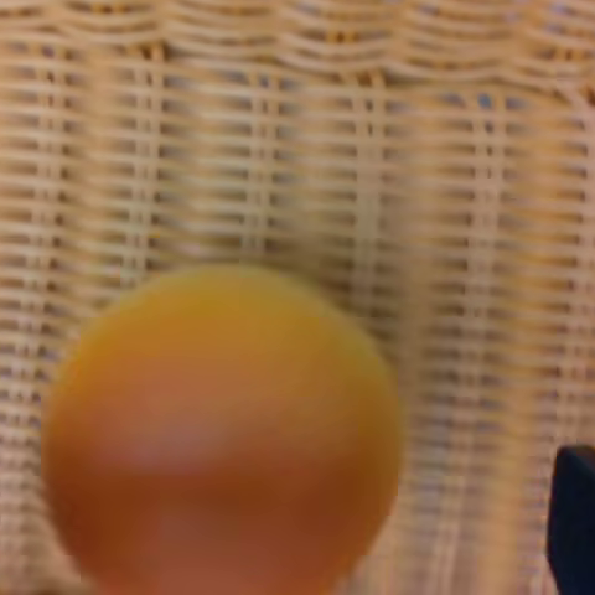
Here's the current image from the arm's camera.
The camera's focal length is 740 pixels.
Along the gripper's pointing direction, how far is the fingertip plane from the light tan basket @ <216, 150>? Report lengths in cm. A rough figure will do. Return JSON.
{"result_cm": 7}
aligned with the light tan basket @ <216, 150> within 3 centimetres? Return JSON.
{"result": false}
